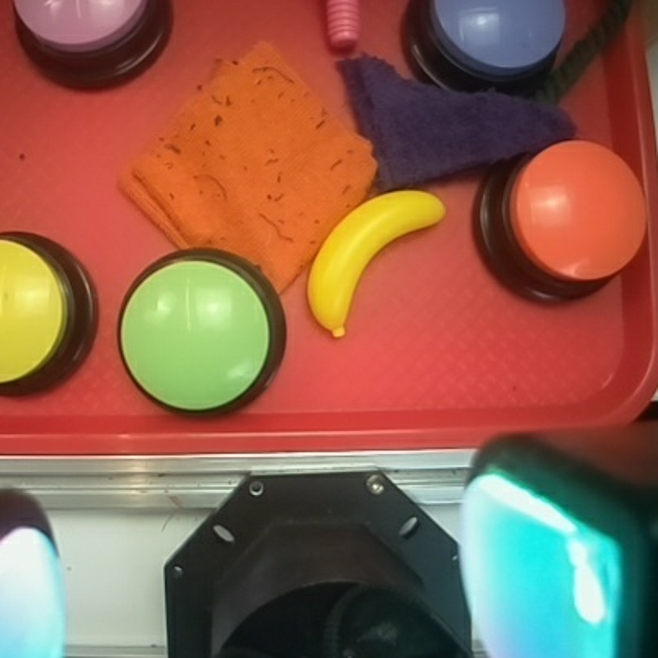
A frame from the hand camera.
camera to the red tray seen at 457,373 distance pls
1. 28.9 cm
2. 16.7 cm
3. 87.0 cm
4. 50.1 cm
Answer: 1.
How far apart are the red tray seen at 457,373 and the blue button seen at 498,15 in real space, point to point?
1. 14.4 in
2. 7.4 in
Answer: 2.
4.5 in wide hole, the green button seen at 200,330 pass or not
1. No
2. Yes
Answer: 2.
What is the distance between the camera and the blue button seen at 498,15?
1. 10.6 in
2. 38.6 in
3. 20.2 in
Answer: 1.
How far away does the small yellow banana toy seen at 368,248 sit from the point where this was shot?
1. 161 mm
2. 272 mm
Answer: 2.
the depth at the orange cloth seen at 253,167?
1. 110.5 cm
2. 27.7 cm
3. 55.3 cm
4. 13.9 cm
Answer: 2.
